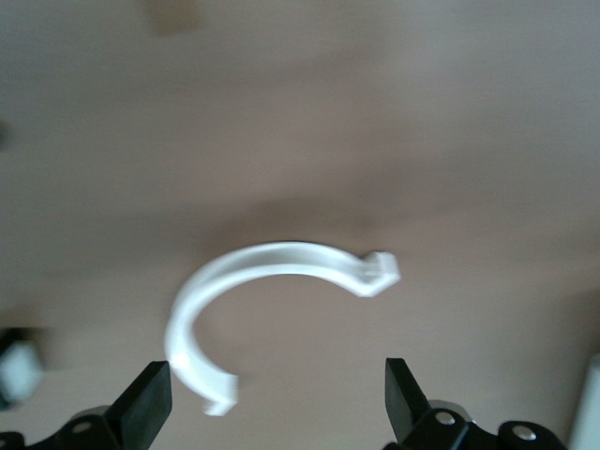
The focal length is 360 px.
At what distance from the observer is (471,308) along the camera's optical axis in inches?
12.00

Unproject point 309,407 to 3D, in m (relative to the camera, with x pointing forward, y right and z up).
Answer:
(0.360, 0.007, -0.177)

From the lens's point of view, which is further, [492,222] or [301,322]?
[301,322]

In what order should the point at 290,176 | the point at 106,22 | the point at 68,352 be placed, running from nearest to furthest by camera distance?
the point at 106,22 < the point at 290,176 < the point at 68,352

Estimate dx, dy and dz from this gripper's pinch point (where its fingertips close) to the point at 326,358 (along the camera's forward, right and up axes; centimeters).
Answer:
(15.6, 3.1, -5.2)

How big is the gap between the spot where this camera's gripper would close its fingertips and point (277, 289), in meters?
0.107

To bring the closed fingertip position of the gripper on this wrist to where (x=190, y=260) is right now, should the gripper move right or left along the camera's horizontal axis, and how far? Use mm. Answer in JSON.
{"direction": "left", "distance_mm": 66}

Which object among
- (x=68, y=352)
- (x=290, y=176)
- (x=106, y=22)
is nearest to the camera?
(x=106, y=22)

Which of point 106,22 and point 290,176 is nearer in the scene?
point 106,22

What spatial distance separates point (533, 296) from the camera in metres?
0.305

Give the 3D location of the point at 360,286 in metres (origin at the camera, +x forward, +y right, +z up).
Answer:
(0.246, 0.039, -0.039)

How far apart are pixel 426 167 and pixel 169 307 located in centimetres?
20.4

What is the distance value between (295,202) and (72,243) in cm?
14.3

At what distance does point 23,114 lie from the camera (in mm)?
183

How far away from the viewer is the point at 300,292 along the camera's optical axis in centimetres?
27.4

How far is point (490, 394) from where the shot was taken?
384 millimetres

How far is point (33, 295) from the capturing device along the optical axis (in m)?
0.247

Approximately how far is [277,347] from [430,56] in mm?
239

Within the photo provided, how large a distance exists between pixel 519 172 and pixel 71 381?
37.6 centimetres

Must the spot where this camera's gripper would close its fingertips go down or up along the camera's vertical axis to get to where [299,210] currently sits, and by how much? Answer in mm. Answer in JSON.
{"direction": "up", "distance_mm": 74}

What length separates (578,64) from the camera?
20.0 centimetres

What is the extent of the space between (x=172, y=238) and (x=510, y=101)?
0.220 metres

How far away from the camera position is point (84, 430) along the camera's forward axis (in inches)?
3.99

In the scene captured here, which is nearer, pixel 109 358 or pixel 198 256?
pixel 198 256

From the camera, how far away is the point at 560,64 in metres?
0.199

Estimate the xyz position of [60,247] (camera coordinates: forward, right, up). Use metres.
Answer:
(0.228, -0.154, -0.011)

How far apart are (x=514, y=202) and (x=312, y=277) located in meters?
0.149
